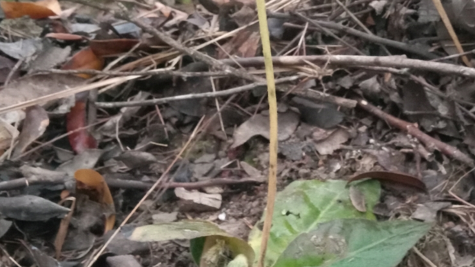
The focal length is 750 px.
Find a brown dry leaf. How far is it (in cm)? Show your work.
Position in the image: (390, 178)
Opposite edges: (347, 178), (423, 184)
Apparent size = √((423 - 347)² + (184 - 178)²) = 76 px
True size ≈ 5.0 cm
Distance from the camera = focal length × true size / apparent size = 750 × 5.0 / 76 = 49.3 cm
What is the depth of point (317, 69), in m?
0.538
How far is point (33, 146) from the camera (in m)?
0.523
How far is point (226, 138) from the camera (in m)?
0.537
